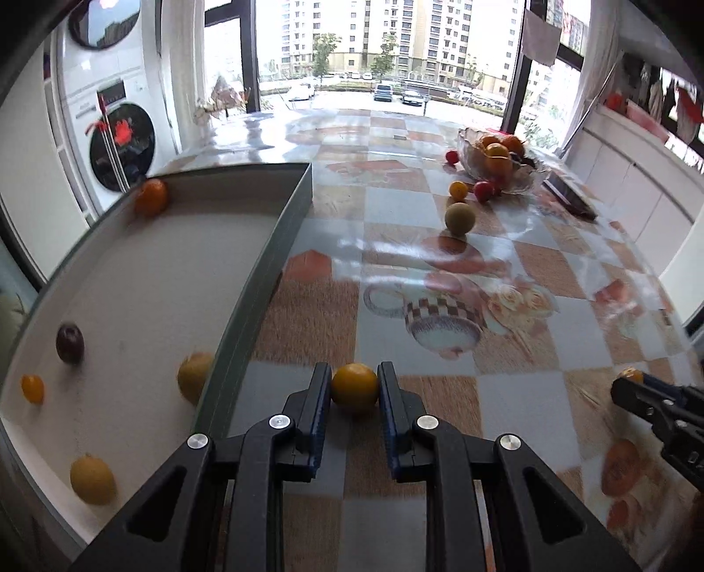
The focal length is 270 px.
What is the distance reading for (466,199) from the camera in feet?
0.82

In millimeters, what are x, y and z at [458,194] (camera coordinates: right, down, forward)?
(103, -106, 241)

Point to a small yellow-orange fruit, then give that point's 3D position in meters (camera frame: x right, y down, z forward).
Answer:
(354,386), at (0.000, 0.034, 0.104)

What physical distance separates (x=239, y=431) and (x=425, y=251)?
0.17m

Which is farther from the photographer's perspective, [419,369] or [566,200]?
[566,200]

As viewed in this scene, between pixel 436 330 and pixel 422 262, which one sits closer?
pixel 436 330

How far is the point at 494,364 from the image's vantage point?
0.444 feet

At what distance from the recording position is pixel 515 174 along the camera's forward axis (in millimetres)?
244

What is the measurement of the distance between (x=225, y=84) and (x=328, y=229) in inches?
62.35

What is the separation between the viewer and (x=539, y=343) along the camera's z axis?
0.472ft

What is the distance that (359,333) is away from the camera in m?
0.15

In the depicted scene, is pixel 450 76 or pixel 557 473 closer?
pixel 557 473

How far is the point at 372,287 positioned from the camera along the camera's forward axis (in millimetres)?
168

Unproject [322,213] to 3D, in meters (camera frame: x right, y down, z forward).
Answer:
(-0.027, -0.074, 0.218)

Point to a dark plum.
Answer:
(69,342)

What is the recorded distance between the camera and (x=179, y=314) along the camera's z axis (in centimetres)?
14.2

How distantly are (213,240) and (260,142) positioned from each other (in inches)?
9.93

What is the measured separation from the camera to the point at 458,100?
2.14 meters

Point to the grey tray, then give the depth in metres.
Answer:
(281,237), 0.159 metres

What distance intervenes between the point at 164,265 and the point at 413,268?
18.6cm
